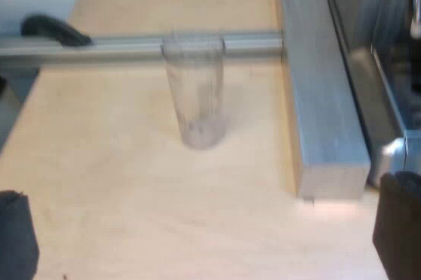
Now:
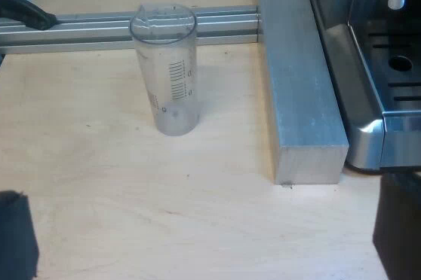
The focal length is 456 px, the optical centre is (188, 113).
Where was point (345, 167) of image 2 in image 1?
[366, 185]
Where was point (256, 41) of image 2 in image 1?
[281, 62]
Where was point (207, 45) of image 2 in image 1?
[233, 65]
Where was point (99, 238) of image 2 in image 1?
[126, 246]
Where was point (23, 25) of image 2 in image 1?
[59, 44]
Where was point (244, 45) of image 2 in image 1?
[268, 67]
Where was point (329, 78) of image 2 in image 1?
[352, 100]
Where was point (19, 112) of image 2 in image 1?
[53, 124]
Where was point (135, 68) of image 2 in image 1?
[163, 86]
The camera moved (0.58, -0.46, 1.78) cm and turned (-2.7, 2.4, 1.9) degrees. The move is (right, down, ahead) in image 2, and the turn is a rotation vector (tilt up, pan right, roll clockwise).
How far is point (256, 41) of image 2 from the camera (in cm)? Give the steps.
Match in image 1: (281, 62)
Lens distortion: small
Without the rotation = (281, 62) rotated by (2.7, -2.4, -1.9) degrees = (260, 38)
Disparity in x = 260 - 256 = 4 px, too small to triangulate
Depth: about 49.4 cm
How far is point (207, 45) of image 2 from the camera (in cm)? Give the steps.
Match in image 1: (233, 65)
Lens distortion: small
Without the rotation = (233, 65) rotated by (2.7, -2.4, -1.9) degrees = (212, 42)
Disparity in x = 212 - 207 = 5 px, too small to triangulate
Depth: about 49.8 cm
